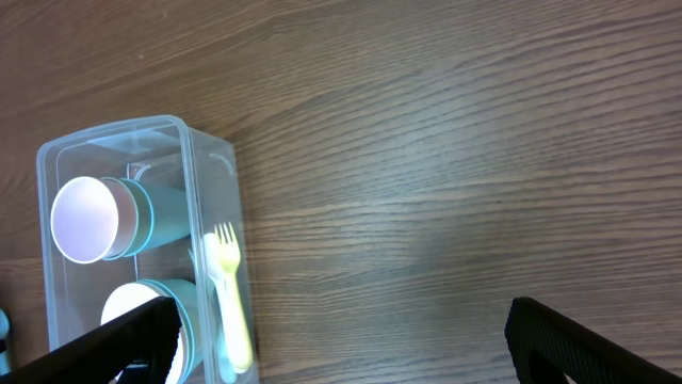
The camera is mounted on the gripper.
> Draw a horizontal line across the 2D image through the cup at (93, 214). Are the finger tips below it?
Yes.
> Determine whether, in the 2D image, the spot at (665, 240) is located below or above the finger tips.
The spot at (665, 240) appears above the finger tips in the 2D image.
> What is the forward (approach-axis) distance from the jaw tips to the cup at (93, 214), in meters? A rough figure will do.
In the gripper's forward direction, the gap from the tips to the cup at (93, 214) measures 0.19 meters.
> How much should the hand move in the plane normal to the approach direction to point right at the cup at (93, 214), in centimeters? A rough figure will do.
The in-plane displacement from the gripper axis to the cup at (93, 214) amounts to 21 centimeters to the left and 7 centimeters down.
